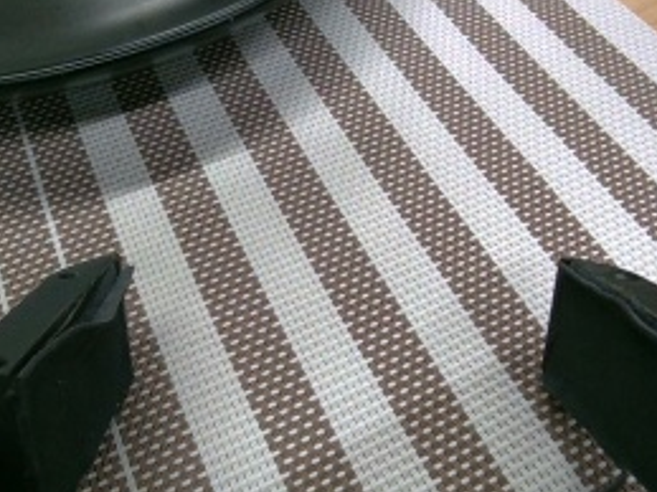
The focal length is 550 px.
the camera and the weave at pixel (x=323, y=336) more than 70 millimetres apart? True or false?
True
the camera and pixel (x=168, y=366) more than 50 millimetres apart? True or false?
True
the camera and pixel (x=475, y=51) more than 60 millimetres apart? True or false?
True
the camera and pixel (x=320, y=206) more than 52 millimetres apart? True or false?
True
the camera and pixel (x=643, y=79) more than 300 millimetres apart? True or false?
False
the camera and pixel (x=546, y=275) more than 200 millimetres apart? True or false?
False
